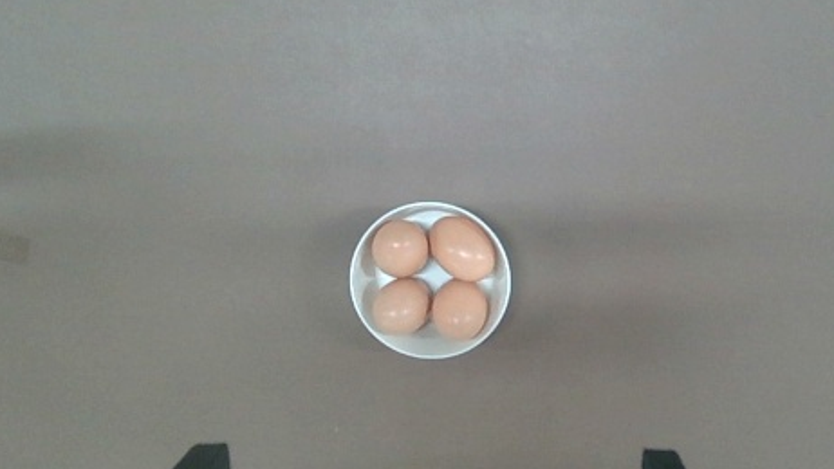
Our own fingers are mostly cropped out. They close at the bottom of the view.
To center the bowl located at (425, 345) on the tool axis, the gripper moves 3.4 cm left and 8.5 cm down.
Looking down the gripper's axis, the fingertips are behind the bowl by 36.5 cm.
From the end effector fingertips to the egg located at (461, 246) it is 35.5 cm.
